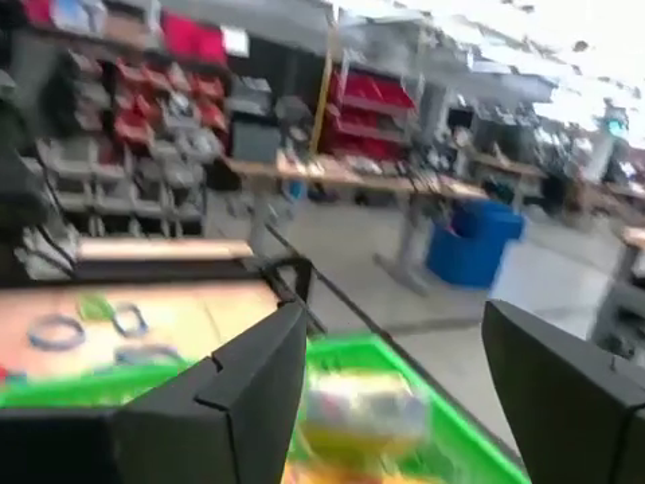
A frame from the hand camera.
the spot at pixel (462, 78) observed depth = 5.04m
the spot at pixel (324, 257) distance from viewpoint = 3.49m
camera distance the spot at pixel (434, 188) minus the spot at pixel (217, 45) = 0.66m
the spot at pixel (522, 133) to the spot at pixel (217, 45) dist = 4.28m
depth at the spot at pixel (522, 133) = 5.18m
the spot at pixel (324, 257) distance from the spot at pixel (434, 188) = 1.11m
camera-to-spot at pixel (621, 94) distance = 4.56m
